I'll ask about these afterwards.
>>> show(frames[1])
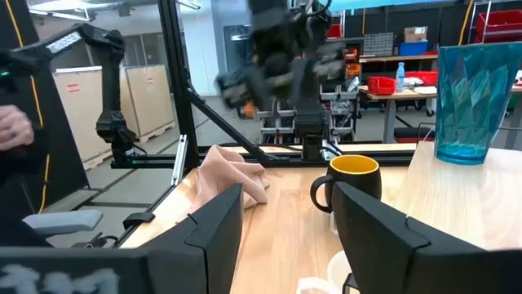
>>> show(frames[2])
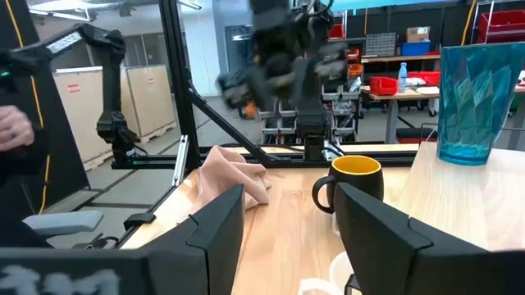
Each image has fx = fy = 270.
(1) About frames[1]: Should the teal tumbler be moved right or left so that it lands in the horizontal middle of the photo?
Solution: Left
